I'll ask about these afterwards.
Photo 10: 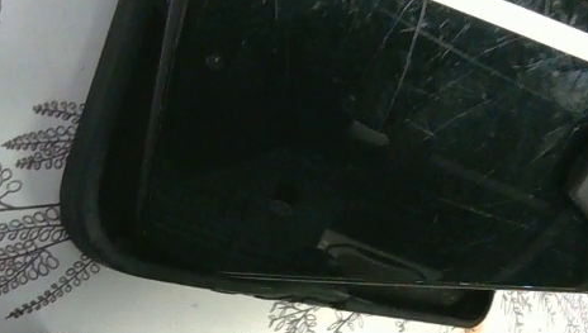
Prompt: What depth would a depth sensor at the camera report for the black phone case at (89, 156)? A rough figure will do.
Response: roughly 10 cm

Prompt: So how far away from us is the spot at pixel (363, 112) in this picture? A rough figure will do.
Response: roughly 10 cm

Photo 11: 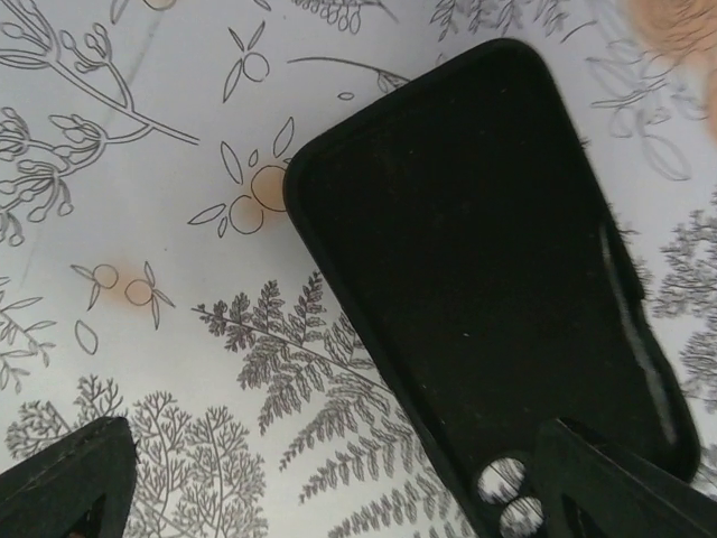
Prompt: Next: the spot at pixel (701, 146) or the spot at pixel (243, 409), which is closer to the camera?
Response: the spot at pixel (243, 409)

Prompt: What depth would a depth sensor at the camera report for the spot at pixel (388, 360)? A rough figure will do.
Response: roughly 14 cm

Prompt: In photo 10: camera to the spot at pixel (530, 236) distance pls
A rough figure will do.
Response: roughly 12 cm

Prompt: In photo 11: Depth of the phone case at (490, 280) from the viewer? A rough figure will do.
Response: roughly 14 cm

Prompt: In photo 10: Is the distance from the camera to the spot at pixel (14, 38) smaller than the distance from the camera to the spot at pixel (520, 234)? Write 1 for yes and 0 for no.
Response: 1

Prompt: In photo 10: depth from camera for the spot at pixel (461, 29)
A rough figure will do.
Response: roughly 10 cm

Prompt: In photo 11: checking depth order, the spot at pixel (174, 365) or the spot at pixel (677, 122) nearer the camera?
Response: the spot at pixel (174, 365)

